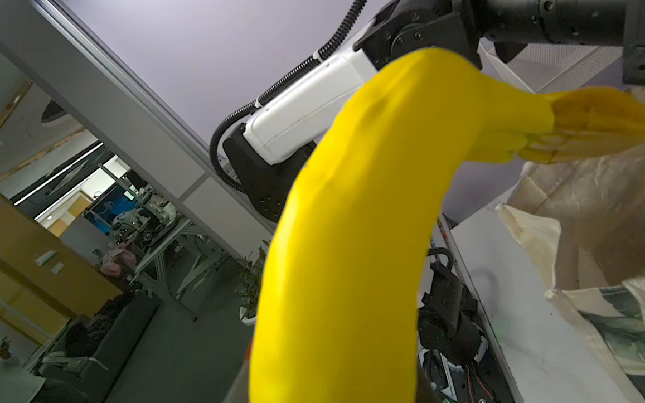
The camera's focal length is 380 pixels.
The range from the camera to the spot at (468, 401) is 532 mm.
The spot at (457, 385) lies at roughly 556 mm from the camera.
Along the camera's viewing axis, the spot at (562, 399) is 462 mm out.
In this photo, of the spot at (598, 239) and the spot at (595, 36), the one closer to the camera is the spot at (595, 36).
The spot at (331, 76) and the spot at (477, 310) differ in depth, and the closer of them is the spot at (331, 76).
